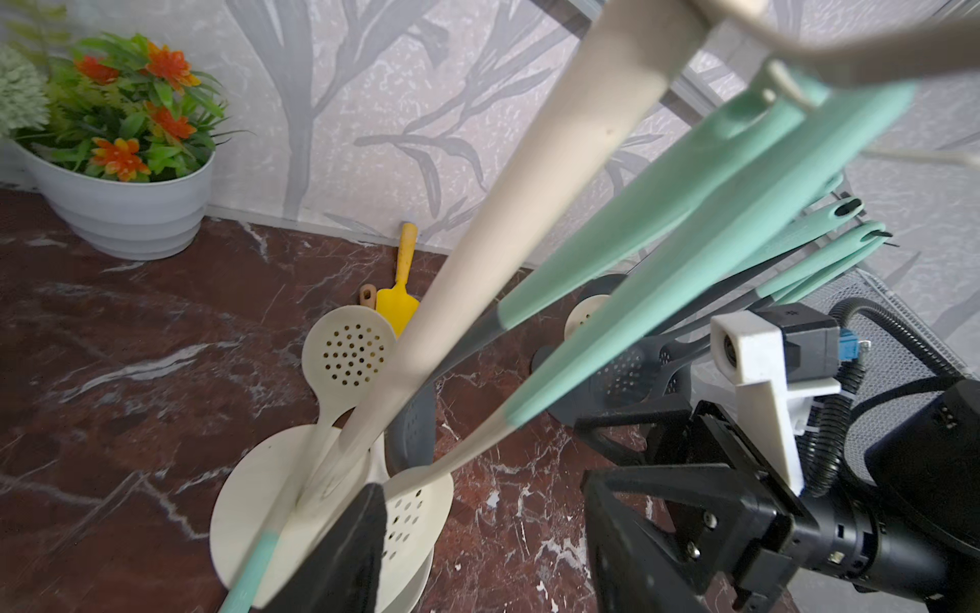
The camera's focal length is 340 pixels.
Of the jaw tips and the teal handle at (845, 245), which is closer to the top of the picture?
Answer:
The teal handle at (845, 245)
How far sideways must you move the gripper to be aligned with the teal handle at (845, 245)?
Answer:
Right 33 cm
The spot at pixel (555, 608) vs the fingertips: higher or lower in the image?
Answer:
Lower
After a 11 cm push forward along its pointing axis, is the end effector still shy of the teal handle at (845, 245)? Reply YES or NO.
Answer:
YES
